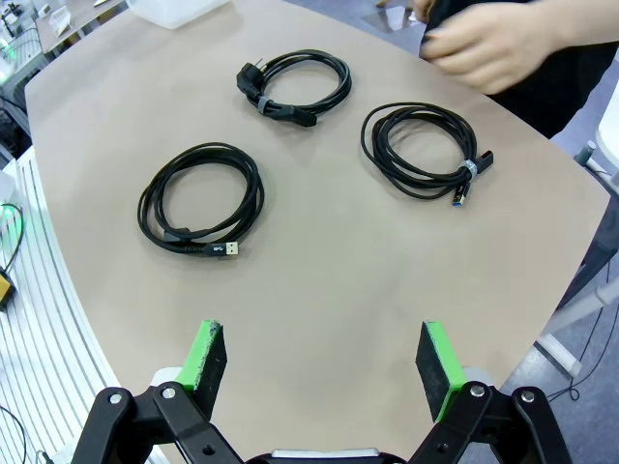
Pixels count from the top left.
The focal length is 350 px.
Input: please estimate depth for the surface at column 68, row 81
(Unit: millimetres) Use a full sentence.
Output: The range from the camera to the surface at column 68, row 81 is 620 mm.
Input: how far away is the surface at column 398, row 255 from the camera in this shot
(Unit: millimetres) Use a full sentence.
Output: The depth at the surface at column 398, row 255 is 346 mm.
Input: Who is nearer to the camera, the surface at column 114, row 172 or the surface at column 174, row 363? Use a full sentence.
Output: Of the surface at column 174, row 363 and the surface at column 114, row 172, the one nearer the lens is the surface at column 174, row 363.
